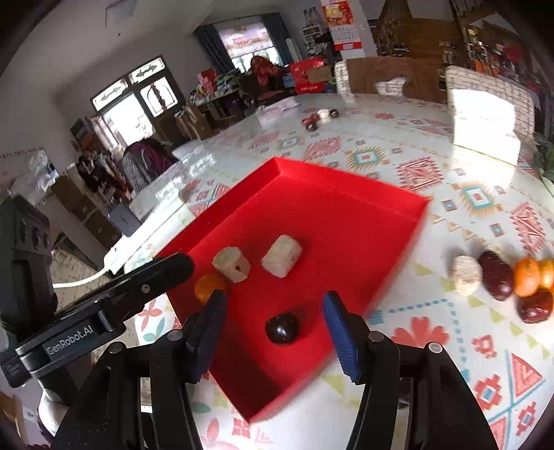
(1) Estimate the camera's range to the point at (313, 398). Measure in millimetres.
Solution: 121
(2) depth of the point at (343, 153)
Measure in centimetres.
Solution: 31.6
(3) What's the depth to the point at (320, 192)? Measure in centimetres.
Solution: 26.3
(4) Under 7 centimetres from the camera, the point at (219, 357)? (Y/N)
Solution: N
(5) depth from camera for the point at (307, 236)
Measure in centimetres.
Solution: 22.2
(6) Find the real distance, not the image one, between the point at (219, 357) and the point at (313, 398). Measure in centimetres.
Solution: 8.8
